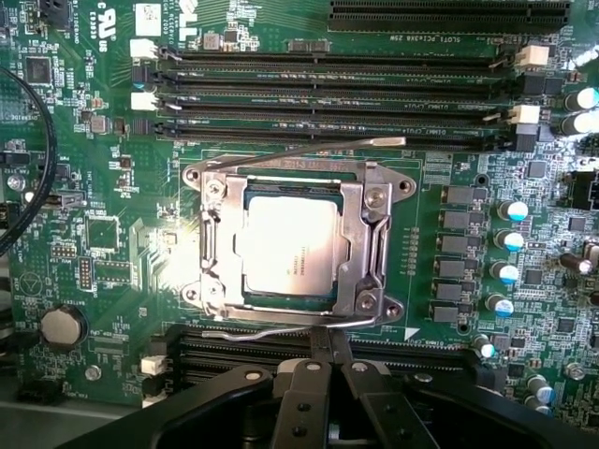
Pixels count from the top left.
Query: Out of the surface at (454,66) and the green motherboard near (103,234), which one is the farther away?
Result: The green motherboard near (103,234)
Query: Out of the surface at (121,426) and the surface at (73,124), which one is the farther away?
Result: The surface at (73,124)
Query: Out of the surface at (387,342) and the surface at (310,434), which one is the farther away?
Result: The surface at (387,342)
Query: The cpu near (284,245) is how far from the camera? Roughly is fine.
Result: 16 centimeters
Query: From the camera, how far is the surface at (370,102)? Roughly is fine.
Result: 15 centimeters
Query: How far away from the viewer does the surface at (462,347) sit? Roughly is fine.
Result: 17 centimeters
